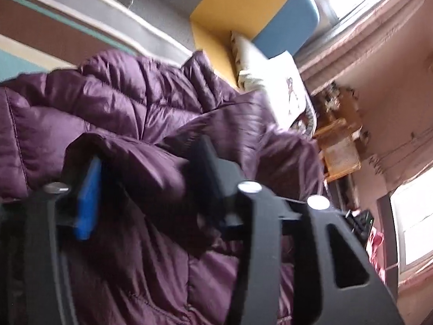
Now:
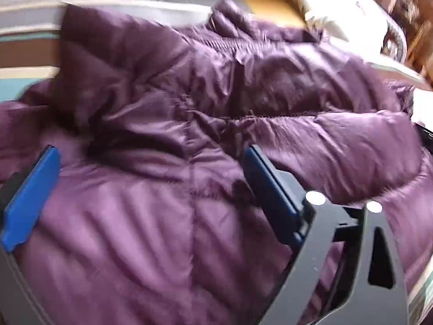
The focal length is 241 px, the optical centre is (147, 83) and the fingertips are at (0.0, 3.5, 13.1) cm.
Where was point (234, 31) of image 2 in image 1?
[205, 88]
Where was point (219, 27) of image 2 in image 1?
[194, 78]
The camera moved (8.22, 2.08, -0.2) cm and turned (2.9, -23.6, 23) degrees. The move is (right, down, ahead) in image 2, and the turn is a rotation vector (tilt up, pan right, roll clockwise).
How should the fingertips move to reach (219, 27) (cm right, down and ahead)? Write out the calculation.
Match in image 1: (194, 78)
Lens distortion: small
With the camera's turn undone = (194, 78) rotated by (-2.9, 23.6, -23) degrees = (305, 47)
Shift in x = 305 - 219 = 86 px
Pixels from centre = 305 - 147 = 158 px
Depth = (focal length * move right - pixels from centre * move ahead) / shift = (241 * 8.22 - 158 * (-0.2)) / 86 = (1981.02 - (-31.6)) / 86 = 2012.62 / 86 = 23.4 cm
Right of the camera ≈ 7.3 cm
Down from the camera ≈ -5.7 cm
From the fingertips = (right, down, depth) - fingertips = (7.3, -5.7, 23.4) - (0.0, 3.5, 13.1) = (7.3, -9.2, 10.3) cm
Between the fingers? no
